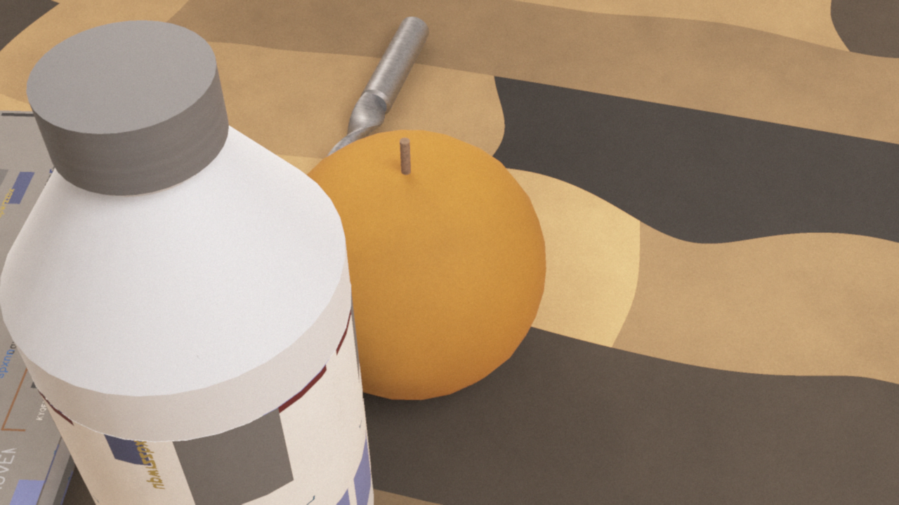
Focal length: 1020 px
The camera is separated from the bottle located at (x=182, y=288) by 17.2 cm.
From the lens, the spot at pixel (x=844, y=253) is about 33.3 cm away.
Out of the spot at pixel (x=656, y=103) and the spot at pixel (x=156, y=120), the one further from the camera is the spot at pixel (x=656, y=103).
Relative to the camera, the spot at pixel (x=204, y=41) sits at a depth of 17.1 cm.
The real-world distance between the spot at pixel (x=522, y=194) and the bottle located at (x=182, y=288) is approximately 12.1 cm.
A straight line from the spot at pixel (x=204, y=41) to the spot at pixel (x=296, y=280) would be 4.5 cm long.
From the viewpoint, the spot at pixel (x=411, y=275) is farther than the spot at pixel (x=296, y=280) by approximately 6.3 cm.
